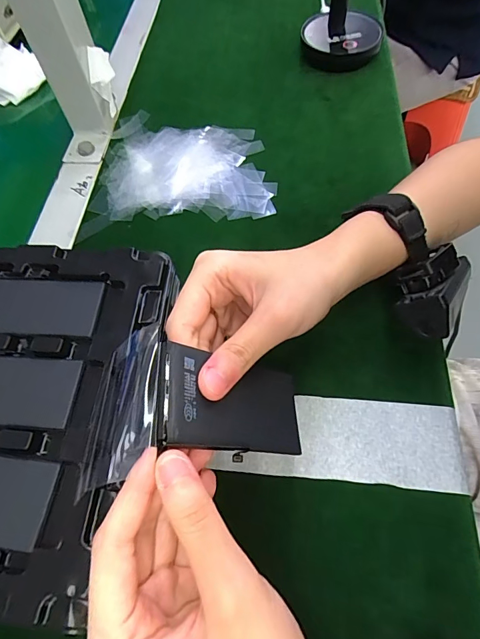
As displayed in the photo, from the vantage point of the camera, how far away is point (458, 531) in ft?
0.786

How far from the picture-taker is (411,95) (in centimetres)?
89.1

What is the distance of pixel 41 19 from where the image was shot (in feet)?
1.000

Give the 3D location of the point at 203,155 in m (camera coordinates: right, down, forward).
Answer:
(-0.036, -0.164, 0.381)

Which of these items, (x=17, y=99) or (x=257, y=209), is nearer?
(x=257, y=209)

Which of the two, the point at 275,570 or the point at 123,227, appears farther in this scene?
the point at 123,227

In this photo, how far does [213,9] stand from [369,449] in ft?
1.972

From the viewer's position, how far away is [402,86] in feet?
2.786

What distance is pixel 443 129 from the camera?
110.1 centimetres

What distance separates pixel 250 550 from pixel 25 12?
42.8 cm

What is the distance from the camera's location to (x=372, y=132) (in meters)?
0.393

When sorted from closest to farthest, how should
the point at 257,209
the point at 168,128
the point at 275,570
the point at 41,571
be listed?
1. the point at 41,571
2. the point at 275,570
3. the point at 257,209
4. the point at 168,128

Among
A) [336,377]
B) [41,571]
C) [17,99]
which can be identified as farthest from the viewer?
[17,99]

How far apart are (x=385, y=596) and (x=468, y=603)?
44mm

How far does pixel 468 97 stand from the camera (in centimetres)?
100.7

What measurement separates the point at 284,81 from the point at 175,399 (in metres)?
0.418

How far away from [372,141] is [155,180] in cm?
22.1

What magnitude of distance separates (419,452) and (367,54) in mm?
434

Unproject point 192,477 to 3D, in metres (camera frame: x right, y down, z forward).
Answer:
(-0.019, 0.062, 0.162)

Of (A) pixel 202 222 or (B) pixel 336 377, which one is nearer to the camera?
(B) pixel 336 377

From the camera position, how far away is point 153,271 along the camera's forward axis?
10.95 inches

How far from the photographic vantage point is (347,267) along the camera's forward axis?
0.733 ft

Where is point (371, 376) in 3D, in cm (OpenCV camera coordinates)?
(9.1, 3.9, 27.9)
